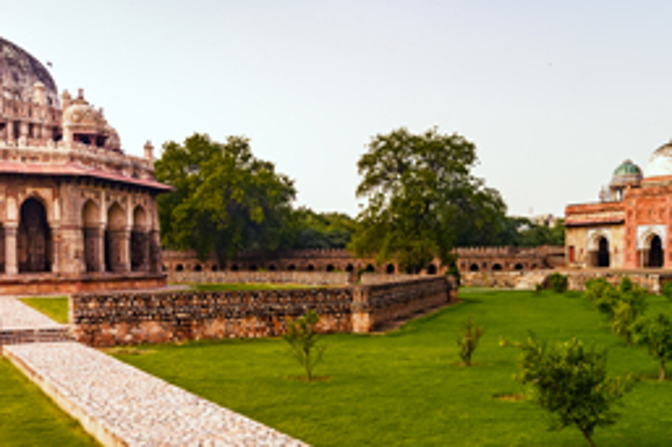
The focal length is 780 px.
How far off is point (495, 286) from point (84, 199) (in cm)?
2886

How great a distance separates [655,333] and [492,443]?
550cm

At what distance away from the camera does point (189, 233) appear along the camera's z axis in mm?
46074

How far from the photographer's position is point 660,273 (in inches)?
1491

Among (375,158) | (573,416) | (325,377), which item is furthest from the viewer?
(375,158)

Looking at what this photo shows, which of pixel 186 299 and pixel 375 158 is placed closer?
pixel 186 299

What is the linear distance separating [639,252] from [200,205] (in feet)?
82.9

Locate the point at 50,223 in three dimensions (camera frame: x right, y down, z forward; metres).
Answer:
(-10.93, 0.16, 31.53)

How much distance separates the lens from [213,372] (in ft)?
47.1

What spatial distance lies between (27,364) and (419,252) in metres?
23.8

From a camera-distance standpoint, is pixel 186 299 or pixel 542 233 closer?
pixel 186 299

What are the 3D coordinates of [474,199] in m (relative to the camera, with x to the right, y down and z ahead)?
(6.90, -1.07, 38.31)

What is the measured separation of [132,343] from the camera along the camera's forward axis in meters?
18.6

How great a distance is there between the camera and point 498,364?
584 inches

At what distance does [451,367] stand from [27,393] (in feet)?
24.1

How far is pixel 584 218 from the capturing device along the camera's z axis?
158 ft

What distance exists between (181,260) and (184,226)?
8281mm

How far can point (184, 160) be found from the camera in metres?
48.6

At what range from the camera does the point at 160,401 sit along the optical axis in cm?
1040

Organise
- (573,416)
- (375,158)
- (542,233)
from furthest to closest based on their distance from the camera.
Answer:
(542,233), (375,158), (573,416)

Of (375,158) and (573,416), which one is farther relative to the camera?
(375,158)

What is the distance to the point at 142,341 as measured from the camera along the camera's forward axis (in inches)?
741

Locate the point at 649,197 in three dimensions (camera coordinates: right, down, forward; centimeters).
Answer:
(1815, -146, 4400)
